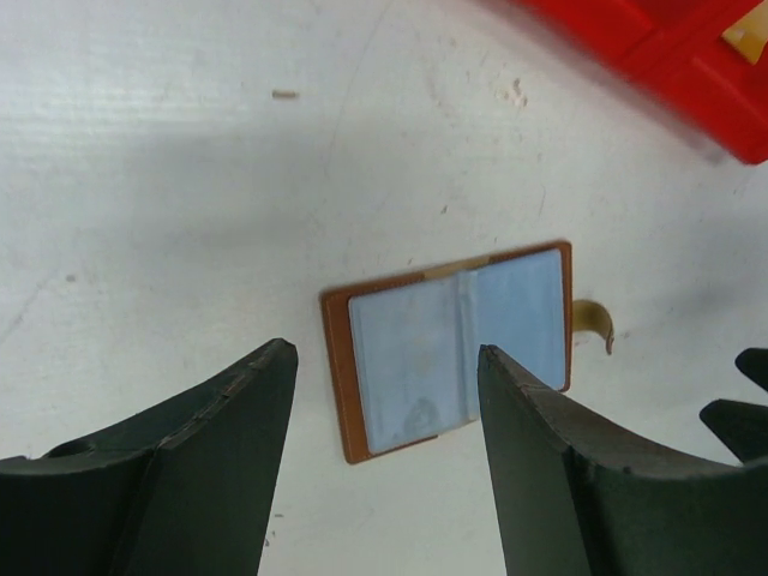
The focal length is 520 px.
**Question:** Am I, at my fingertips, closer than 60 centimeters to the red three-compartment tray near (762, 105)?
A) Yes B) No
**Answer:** A) Yes

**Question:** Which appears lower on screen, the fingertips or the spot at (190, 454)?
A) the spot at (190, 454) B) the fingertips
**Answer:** A) the spot at (190, 454)

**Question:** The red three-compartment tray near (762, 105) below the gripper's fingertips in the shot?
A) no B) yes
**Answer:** A) no

